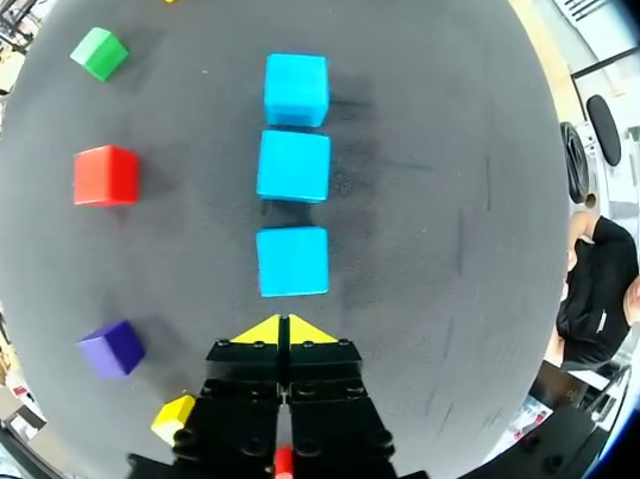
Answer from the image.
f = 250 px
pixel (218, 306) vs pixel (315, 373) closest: pixel (315, 373)
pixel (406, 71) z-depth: 0.139 meters
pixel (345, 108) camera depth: 0.135 meters
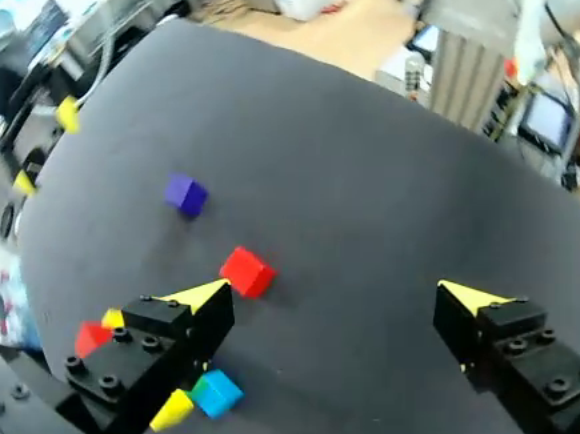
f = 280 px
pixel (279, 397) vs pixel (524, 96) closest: pixel (279, 397)
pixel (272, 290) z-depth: 0.245 meters
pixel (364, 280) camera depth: 0.224 meters
